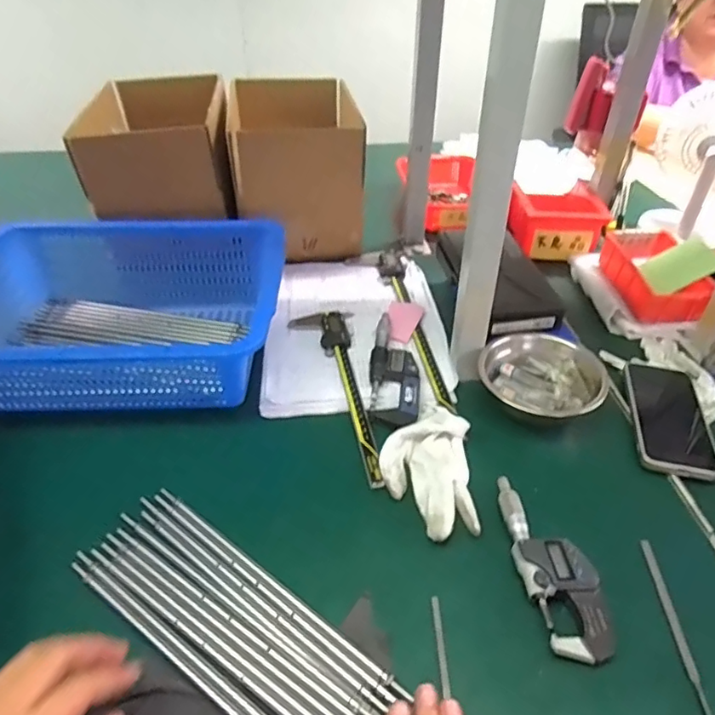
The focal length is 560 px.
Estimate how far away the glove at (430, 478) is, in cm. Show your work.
Endpoints: (435, 406), (435, 542)
Actual size ≈ 13.0 cm
Apparent size = 542 − 406 = 136 px
Depth = focal length × actual size / apparent size = 560 × 13.0 / 136 = 53.5 cm
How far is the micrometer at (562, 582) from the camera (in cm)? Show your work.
Endpoints: (505, 476), (589, 664)
Actual size ≈ 16.8 cm
Apparent size = √((589 − 505)² + (664 − 476)²) = 206 px
Depth = focal length × actual size / apparent size = 560 × 16.8 / 206 = 45.7 cm
